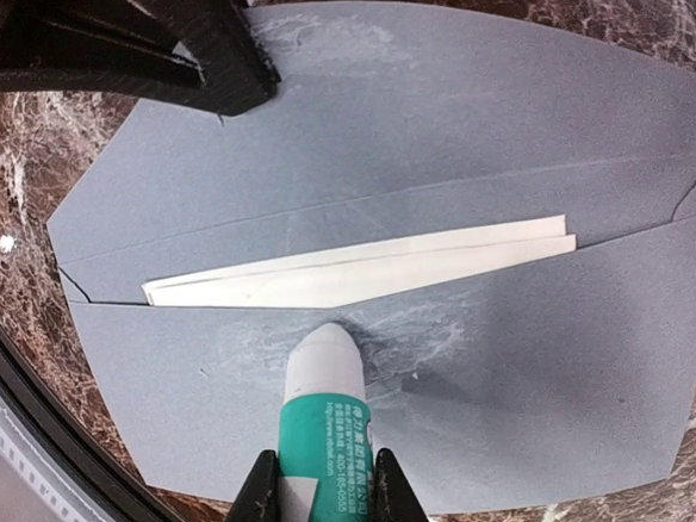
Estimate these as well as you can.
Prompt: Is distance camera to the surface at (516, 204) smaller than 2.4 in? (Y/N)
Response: N.

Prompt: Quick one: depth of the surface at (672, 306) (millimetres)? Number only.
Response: 90

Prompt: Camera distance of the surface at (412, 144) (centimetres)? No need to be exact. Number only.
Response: 10

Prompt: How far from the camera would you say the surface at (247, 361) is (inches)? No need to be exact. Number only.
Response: 5

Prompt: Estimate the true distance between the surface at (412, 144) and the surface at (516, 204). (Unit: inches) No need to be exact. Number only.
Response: 1

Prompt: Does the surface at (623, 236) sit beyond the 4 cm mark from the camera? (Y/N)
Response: Y.

